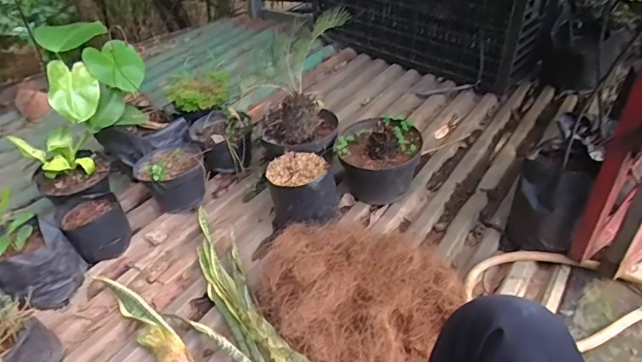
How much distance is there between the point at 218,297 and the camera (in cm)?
95.0

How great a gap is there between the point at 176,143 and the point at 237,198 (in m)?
0.223

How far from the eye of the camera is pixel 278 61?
1.147 meters

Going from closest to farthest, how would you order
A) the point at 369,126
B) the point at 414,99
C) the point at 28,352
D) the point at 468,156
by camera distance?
the point at 28,352, the point at 369,126, the point at 468,156, the point at 414,99

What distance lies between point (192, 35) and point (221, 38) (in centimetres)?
12.9

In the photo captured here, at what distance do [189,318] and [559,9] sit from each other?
5.386ft

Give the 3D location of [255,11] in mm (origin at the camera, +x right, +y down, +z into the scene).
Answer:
(-339, -884, 2443)

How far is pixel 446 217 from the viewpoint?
1.122 m

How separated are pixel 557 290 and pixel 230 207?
0.811 m

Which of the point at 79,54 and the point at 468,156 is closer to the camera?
the point at 79,54

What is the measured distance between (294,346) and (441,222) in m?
0.496

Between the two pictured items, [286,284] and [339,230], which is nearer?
[286,284]

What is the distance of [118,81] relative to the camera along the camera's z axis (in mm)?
1115

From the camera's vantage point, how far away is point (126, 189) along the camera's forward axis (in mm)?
1320

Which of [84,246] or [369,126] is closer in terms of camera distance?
[84,246]

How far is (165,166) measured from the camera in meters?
1.191

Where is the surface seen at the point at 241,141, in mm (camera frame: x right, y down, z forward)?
(-222, -109, 1298)

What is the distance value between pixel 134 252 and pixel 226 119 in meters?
0.434

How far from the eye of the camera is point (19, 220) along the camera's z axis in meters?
0.981

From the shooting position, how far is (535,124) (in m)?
1.394

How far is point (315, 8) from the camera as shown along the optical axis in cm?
204.3

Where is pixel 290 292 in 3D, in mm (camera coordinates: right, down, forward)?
(-55, 206, 848)

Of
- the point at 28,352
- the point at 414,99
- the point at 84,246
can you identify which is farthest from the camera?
the point at 414,99
